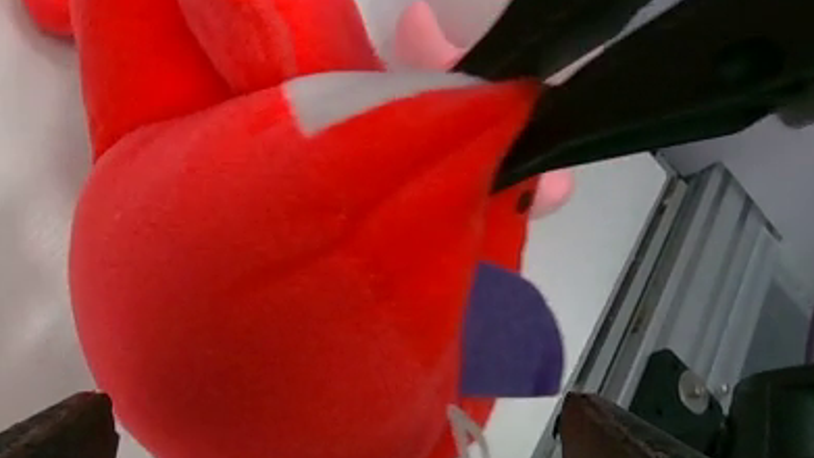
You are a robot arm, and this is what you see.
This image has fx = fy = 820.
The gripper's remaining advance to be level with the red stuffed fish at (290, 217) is 1.2 cm.
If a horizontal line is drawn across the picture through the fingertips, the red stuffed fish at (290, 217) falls above it.
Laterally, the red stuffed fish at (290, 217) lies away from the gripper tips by 0.6 cm left.
